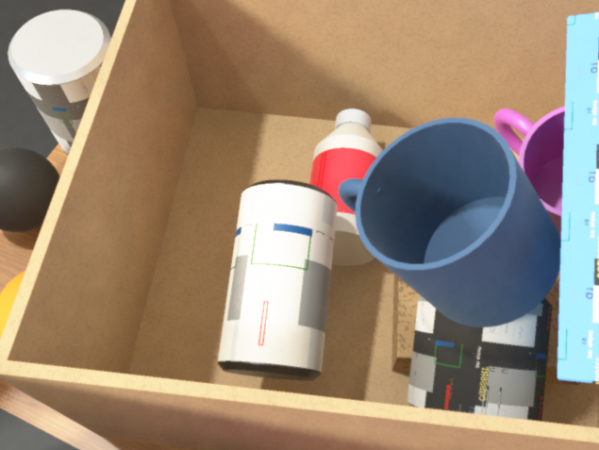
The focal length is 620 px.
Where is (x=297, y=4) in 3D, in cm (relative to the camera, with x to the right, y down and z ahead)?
(-0.1, -15.9, 45.0)

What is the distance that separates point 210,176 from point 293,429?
0.885ft

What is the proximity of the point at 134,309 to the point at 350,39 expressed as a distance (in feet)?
0.849

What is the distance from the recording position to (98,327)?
39.2 cm

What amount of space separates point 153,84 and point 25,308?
0.204 metres

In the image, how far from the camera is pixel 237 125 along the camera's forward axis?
0.561 meters

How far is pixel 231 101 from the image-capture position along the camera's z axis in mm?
557

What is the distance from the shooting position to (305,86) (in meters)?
0.526

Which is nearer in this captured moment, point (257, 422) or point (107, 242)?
point (257, 422)

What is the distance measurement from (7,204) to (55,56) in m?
0.114

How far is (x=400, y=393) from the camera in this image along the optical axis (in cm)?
44.1

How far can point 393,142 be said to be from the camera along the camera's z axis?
328 mm

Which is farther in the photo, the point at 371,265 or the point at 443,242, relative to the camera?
the point at 371,265

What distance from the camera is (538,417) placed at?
359 millimetres

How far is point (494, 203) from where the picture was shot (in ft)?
1.209

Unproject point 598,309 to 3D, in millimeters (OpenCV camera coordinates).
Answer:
(134, 38, 270)

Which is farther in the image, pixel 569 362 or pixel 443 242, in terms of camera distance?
pixel 443 242
